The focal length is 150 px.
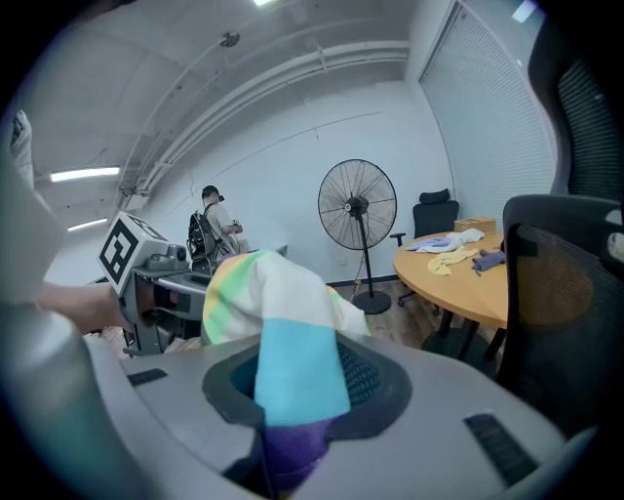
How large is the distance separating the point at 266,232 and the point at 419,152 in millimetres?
2223

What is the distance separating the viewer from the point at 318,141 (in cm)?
154.4

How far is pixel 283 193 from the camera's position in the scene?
1833mm

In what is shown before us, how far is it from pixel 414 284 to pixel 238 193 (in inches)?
92.75

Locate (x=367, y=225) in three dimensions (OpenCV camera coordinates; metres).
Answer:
(0.478, -0.257, 1.228)

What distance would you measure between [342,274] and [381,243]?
648 millimetres

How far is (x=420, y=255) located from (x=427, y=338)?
72.4 cm

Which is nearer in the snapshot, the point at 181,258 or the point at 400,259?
the point at 181,258

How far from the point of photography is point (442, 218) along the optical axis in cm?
121.1

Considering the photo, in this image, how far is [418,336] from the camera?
0.911 meters

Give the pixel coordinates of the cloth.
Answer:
[282, 332]

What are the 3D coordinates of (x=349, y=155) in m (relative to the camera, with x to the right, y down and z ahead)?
(0.437, -1.162, 1.517)

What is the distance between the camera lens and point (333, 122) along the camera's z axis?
1.434 metres

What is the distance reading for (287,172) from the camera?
1742 mm

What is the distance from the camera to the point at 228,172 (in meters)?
1.930

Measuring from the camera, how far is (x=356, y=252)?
1820 millimetres

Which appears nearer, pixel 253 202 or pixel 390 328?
pixel 390 328

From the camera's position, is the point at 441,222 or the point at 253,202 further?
the point at 253,202
